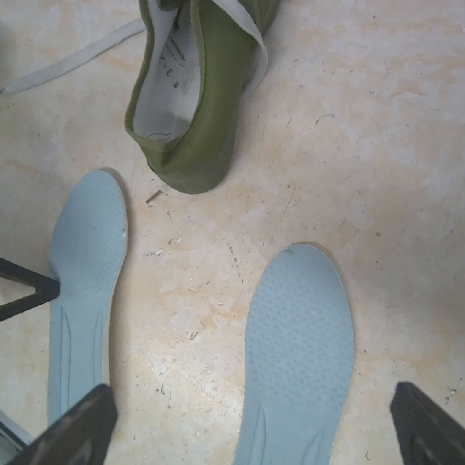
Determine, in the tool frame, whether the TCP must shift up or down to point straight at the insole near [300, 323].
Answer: You'd move down.
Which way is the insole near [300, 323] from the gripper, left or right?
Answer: Right!
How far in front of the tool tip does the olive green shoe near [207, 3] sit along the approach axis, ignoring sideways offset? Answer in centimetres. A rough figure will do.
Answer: 18 cm or so.
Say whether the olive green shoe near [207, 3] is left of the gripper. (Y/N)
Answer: Y.
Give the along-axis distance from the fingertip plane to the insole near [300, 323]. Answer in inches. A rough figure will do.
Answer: 4 in forward.
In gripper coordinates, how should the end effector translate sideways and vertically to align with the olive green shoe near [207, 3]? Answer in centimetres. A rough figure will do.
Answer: Shift 4 cm left and 13 cm up.
